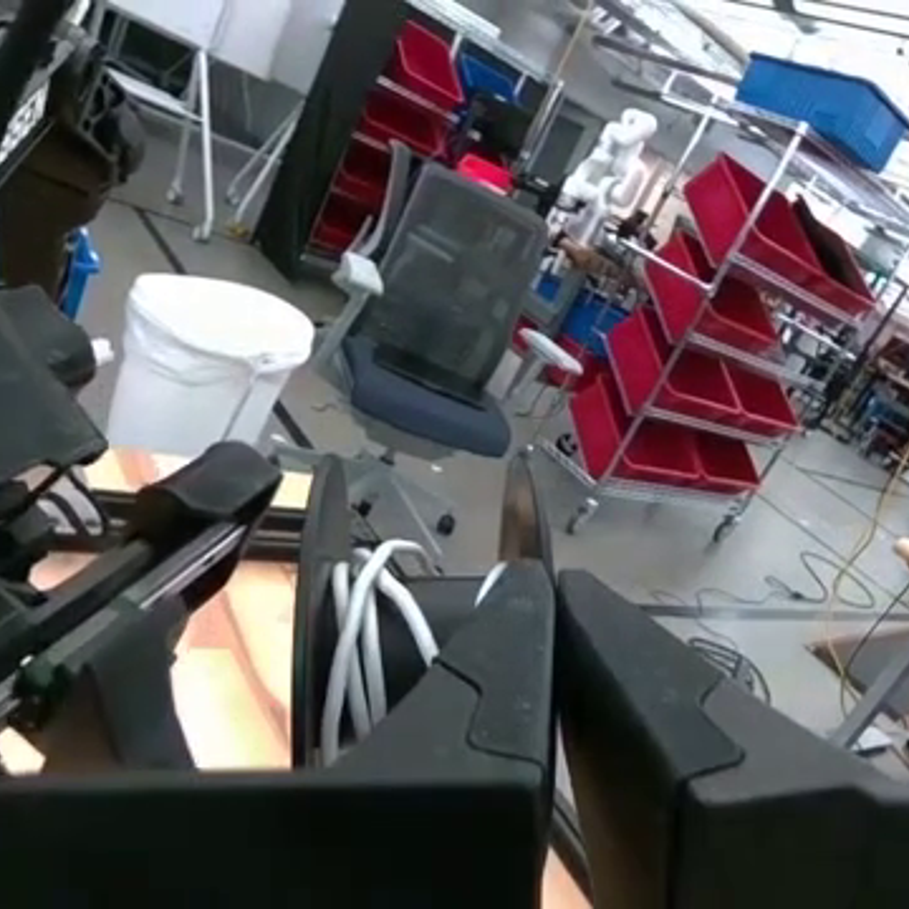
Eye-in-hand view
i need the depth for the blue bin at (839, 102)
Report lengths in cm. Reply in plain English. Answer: From the lens, the blue bin at (839, 102) is about 278 cm away.
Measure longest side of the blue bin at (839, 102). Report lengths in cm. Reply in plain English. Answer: Based on the photo, the length of the blue bin at (839, 102) is estimated at 61 cm.
